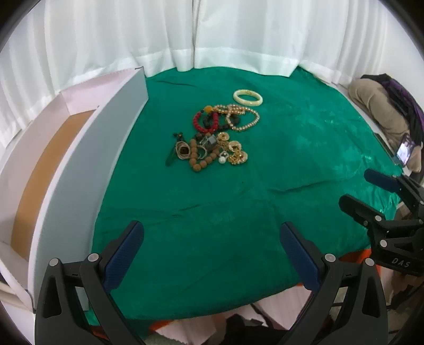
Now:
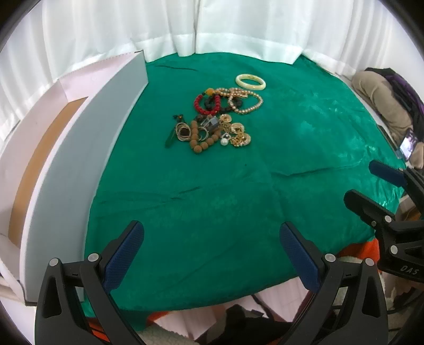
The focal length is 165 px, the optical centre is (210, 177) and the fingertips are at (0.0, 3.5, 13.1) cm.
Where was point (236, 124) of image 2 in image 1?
[233, 142]
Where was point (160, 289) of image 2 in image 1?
[162, 299]
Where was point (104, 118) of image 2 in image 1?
[107, 136]
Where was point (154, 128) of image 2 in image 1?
[155, 145]
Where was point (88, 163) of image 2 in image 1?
[92, 181]
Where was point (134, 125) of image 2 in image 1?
[135, 143]
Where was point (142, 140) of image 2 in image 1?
[144, 158]
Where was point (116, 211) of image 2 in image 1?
[120, 227]
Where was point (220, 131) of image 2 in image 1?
[218, 149]
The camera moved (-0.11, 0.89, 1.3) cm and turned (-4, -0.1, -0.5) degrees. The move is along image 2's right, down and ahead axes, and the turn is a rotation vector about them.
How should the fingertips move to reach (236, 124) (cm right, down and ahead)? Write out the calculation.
Same point in image 1: (233, 142)
Lens distortion: small
With the camera's turn undone = (233, 142) rotated by (4, 0.1, 0.5) degrees = (234, 130)
Shift in y = 130 - 124 = 6 px, too small to triangulate
Depth by eye: about 26.9 cm
Right of the camera: about 4.5 cm
Down from the camera: about -9.0 cm
Offset = (right, down, depth) - fingertips = (4.5, -9.0, 26.9) - (0.0, 3.5, 13.1) = (4.5, -12.5, 13.8) cm
Between the fingers? no
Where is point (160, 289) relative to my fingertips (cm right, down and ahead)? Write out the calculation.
Same point in image 1: (162, 299)
Lens distortion: too large to triangulate
Depth by eye: about 14.7 cm
Right of the camera: about -5.6 cm
Down from the camera: about 12.6 cm
Offset = (right, down, depth) - fingertips = (-5.6, 12.6, 14.7) - (0.0, 3.5, 13.1) = (-5.6, 9.1, 1.6) cm
Between the fingers? no
